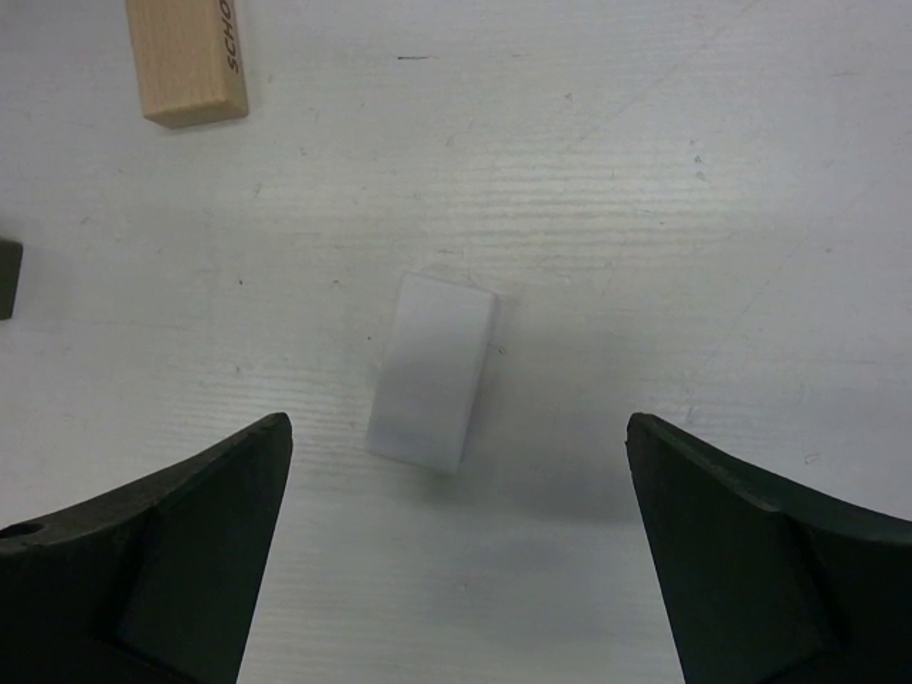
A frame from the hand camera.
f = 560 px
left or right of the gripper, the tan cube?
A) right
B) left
B
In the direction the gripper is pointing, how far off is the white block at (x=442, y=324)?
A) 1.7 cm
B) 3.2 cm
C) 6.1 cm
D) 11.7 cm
B
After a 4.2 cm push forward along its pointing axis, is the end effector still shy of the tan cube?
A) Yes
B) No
A
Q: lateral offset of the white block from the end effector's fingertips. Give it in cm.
0.6 cm to the left
